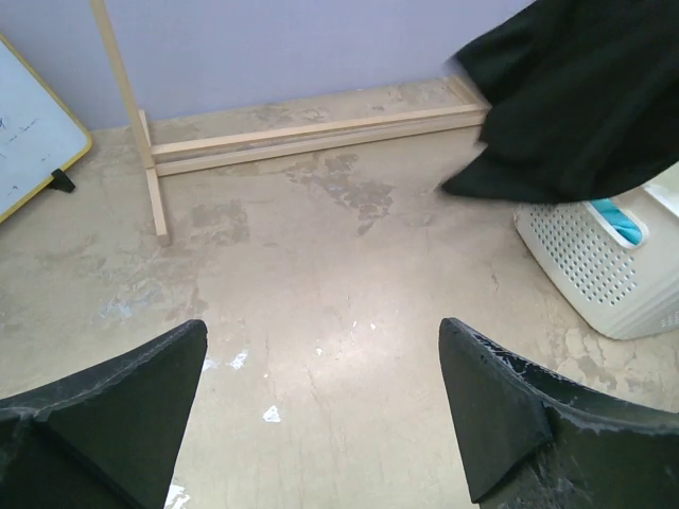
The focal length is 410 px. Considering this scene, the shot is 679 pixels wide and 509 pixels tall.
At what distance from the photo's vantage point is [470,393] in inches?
4.42

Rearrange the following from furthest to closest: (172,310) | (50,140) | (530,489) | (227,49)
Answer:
(227,49) > (50,140) > (172,310) > (530,489)

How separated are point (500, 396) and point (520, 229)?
0.554m

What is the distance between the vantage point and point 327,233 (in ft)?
1.862

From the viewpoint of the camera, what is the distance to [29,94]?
1.731 ft

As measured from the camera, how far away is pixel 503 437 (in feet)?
0.296

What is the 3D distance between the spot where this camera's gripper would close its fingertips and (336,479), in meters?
0.301

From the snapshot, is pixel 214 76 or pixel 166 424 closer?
pixel 166 424

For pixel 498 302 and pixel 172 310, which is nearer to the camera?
pixel 172 310

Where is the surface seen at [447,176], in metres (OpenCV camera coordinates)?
(0.166, -0.132, 0.670)

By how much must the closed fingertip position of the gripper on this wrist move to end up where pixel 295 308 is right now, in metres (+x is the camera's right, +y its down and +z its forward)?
(-0.050, 0.035, 0.343)

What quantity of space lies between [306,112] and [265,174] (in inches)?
6.98

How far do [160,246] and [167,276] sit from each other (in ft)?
0.156

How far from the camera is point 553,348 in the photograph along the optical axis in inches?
19.66

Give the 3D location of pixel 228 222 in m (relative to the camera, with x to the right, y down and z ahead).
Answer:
(-0.157, -0.049, 0.559)

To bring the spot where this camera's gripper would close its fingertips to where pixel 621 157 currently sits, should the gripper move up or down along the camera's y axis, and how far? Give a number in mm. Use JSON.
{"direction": "up", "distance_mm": 122}

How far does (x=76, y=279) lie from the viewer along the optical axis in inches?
18.91

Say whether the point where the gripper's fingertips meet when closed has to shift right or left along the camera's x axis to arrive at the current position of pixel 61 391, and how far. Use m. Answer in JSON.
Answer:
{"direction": "left", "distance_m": 0.049}

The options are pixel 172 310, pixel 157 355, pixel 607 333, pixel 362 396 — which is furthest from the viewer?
pixel 607 333

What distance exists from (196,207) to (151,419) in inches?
19.74

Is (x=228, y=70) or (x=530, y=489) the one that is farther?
(x=228, y=70)

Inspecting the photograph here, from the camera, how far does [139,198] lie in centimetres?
56.5

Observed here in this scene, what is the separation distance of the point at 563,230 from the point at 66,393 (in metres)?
0.542

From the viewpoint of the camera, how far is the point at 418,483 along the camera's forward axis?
39.3 centimetres

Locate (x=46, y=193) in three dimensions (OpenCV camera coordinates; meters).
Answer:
(-0.404, -0.087, 0.551)

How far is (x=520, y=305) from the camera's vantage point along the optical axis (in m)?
0.533

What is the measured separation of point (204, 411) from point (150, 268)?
194 millimetres
